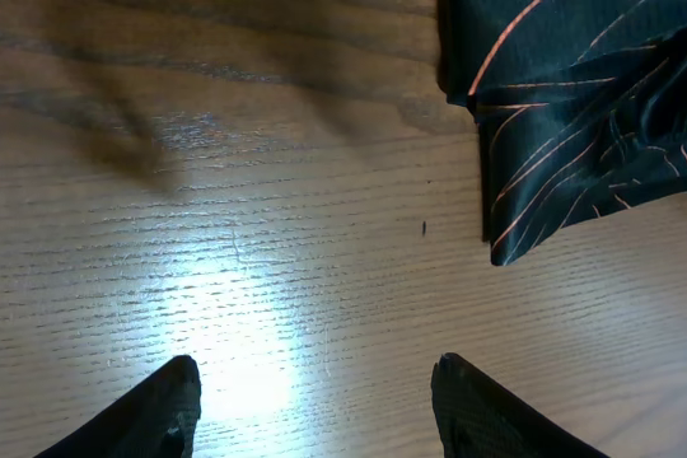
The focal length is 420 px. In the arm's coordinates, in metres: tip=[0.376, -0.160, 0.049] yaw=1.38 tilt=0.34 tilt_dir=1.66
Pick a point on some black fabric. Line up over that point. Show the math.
Black fabric: pixel (584, 78)
Where the gripper would land: (262, 268)
Offset right in the image ≈ 0.126 m
Offset up in the image ≈ 0.066 m
Image right, in the arm's axes = (cos(yaw), sin(yaw)) = (cos(1.38), sin(1.38)) = (0.190, 0.982)
Image up, in the arm's axes = (-sin(yaw), cos(yaw)) = (-0.982, 0.190)
Move = offset right × image right + offset up × image up = 0.126 × (0.190, 0.982) + 0.066 × (-0.982, 0.190) = (-0.041, 0.136) m
Target = tip + move = (0.376, -0.160) + (-0.041, 0.136) = (0.335, -0.024) m
Distance to move = √((-0.041)² + 0.136²) = 0.142 m
Lined up already (within 0.02 m)? 0.142 ≥ 0.02, so no
